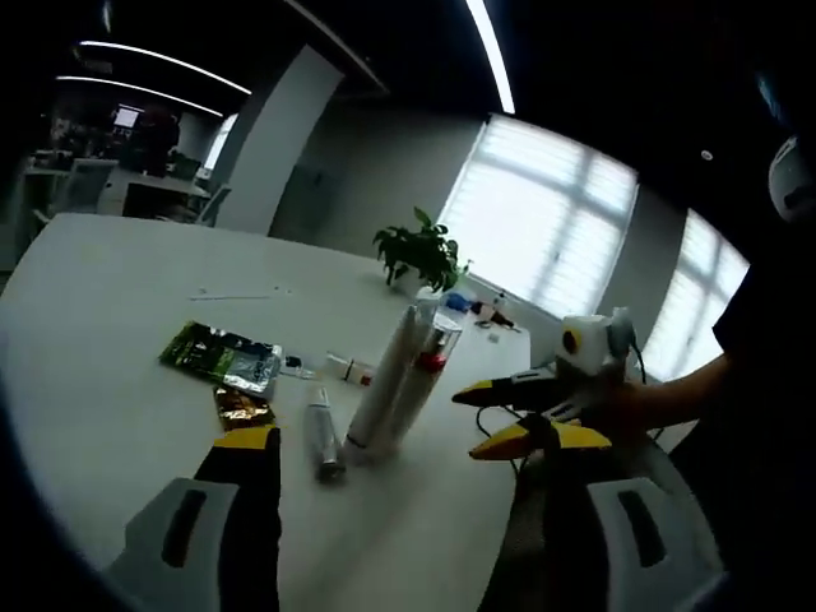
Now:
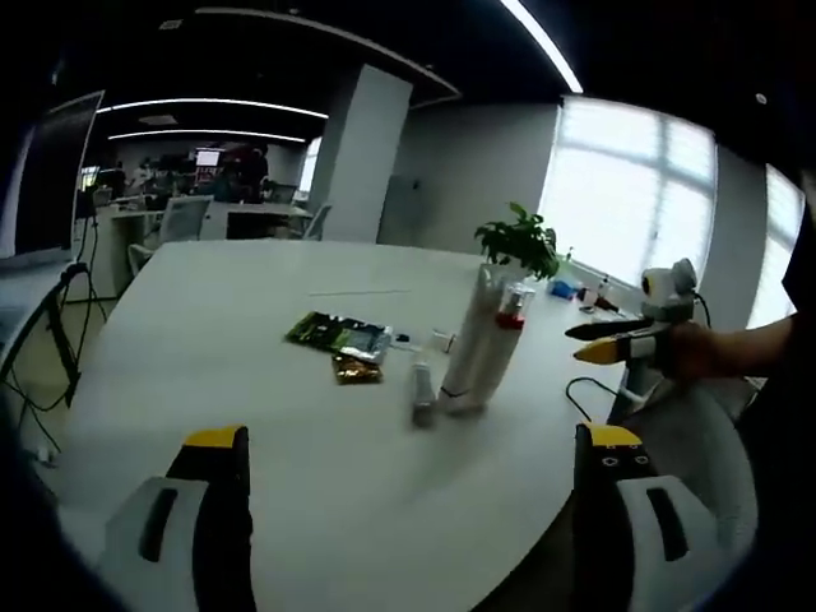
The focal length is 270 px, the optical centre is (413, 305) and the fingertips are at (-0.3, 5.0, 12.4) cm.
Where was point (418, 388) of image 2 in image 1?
[321, 438]
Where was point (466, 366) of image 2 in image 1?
[381, 414]
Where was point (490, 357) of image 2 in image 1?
[406, 401]
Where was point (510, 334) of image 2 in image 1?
[430, 376]
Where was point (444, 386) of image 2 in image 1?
[351, 435]
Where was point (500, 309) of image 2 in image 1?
[423, 347]
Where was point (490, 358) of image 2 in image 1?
[406, 402]
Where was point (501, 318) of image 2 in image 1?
[423, 357]
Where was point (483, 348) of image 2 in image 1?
[402, 392]
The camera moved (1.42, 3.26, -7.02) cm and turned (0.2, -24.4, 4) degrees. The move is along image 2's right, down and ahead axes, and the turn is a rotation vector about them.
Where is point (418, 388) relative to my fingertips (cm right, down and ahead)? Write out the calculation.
In image 1: (321, 438)
Lens distortion: too large to triangulate
Depth by eye ≈ 31.2 cm
Right of the camera ≈ 0.6 cm
Down from the camera ≈ 9.9 cm
From the fingertips = (right, down, depth) - fingertips = (0.6, 9.9, 31.2) - (-0.3, 5.0, 12.4) = (0.9, 4.9, 18.8) cm
Between the fingers? no
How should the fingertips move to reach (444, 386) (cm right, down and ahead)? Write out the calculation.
In image 1: (351, 435)
Lens distortion: too large to triangulate
Depth by eye ≈ 30.5 cm
Right of the camera ≈ 3.6 cm
Down from the camera ≈ 9.6 cm
From the fingertips = (right, down, depth) - fingertips = (3.6, 9.6, 30.5) - (-0.3, 5.0, 12.4) = (3.9, 4.6, 18.1) cm
Between the fingers? no
